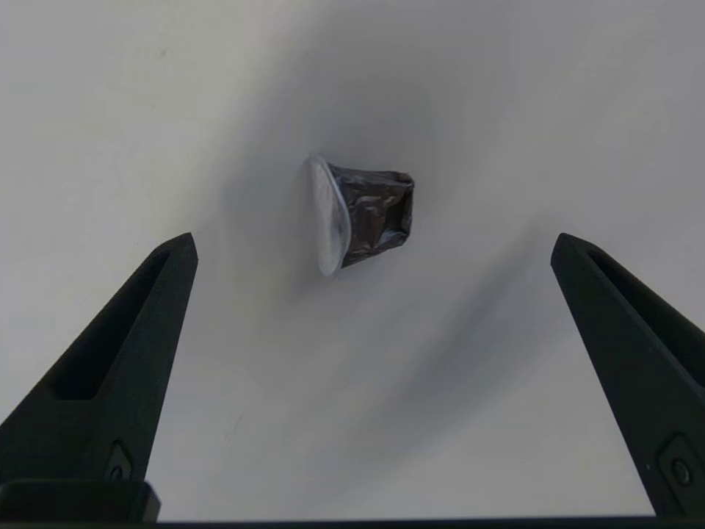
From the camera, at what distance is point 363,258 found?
0.130m

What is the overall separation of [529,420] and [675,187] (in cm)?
10.0

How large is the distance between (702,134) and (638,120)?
0.019m

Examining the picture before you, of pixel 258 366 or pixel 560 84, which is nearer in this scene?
pixel 560 84

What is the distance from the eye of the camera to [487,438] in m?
0.194

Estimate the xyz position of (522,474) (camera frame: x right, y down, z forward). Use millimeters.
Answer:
(74, 91, 204)

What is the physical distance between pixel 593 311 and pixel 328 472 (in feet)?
0.478

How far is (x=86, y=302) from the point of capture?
6.49 inches

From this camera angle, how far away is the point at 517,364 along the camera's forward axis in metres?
0.174

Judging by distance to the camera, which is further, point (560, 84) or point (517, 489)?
point (517, 489)

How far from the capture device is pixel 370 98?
12.9cm

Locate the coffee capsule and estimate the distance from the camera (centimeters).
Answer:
(363, 214), 12.4 centimeters

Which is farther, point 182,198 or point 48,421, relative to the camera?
point 182,198

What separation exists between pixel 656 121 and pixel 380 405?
0.431ft

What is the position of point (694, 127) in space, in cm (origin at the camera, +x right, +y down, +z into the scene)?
(9.4, -3.8, 13.1)

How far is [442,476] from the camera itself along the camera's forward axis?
0.206 meters

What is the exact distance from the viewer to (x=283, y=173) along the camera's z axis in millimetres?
140

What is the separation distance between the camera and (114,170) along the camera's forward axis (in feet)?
0.462
